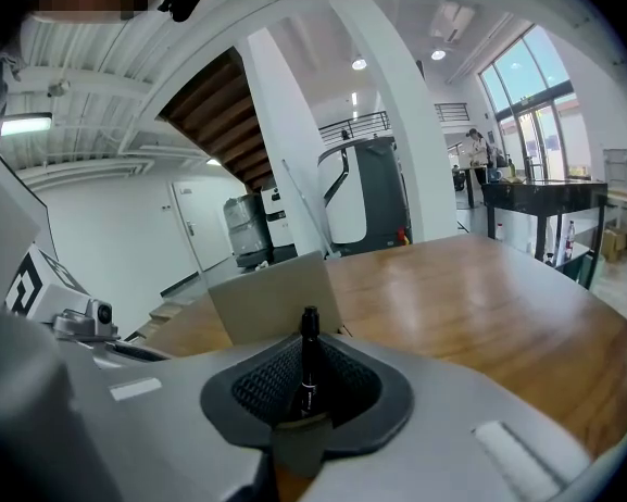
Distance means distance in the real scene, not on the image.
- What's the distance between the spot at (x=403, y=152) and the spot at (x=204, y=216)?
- The vector from the spot at (x=403, y=152) to the spot at (x=204, y=216) has a length of 364 cm.
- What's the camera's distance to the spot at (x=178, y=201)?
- The camera is separated from the spot at (x=178, y=201) by 254 cm.
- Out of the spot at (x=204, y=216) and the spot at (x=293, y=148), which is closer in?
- Of the spot at (x=204, y=216) and the spot at (x=293, y=148), the shallower in depth is the spot at (x=293, y=148).
